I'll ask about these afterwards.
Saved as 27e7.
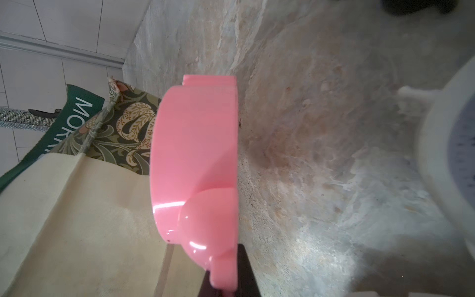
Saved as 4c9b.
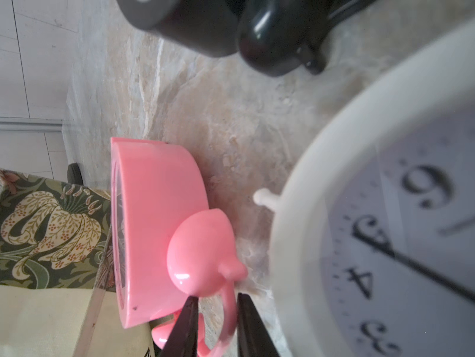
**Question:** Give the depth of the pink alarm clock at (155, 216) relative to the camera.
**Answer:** 9.0cm

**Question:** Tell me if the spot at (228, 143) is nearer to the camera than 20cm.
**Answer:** yes

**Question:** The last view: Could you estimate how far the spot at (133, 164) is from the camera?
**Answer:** 9.5cm

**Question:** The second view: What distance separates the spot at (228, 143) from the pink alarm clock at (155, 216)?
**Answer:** 5.5cm

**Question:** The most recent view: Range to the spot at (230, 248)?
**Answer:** 9.0cm

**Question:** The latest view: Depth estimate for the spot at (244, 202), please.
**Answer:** 11.3cm

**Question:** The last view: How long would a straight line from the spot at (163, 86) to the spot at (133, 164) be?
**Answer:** 8.5cm

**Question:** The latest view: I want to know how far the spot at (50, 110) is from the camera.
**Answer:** 55.5cm

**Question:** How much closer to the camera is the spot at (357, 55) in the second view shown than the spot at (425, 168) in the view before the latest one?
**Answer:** 2.5cm

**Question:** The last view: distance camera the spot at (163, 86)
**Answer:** 15.4cm

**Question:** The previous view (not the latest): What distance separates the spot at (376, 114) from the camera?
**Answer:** 11.0cm

